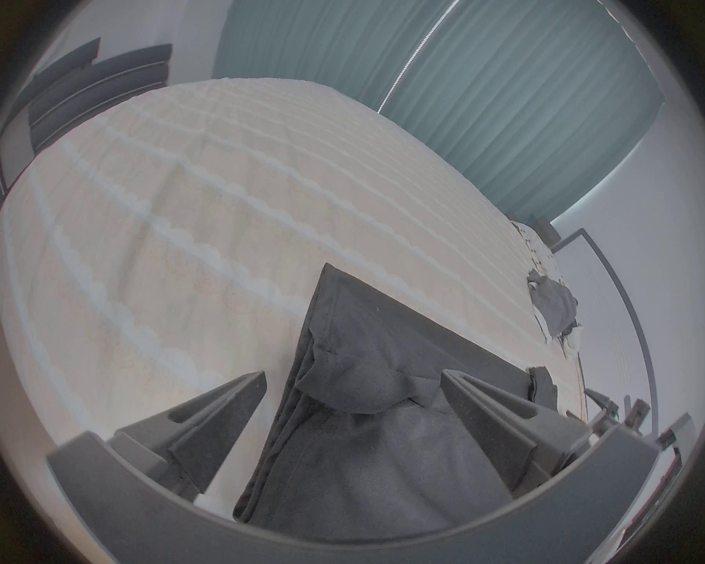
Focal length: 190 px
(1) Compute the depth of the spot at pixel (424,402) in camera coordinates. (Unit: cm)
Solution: About 14.8cm.
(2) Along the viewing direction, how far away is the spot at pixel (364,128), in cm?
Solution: About 51.0cm.
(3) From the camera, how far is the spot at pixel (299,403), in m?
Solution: About 0.111m.
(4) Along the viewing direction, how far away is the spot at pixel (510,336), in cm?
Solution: About 29.0cm.
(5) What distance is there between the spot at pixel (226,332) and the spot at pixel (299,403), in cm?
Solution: About 6.9cm.
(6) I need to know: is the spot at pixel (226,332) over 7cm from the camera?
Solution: Yes.
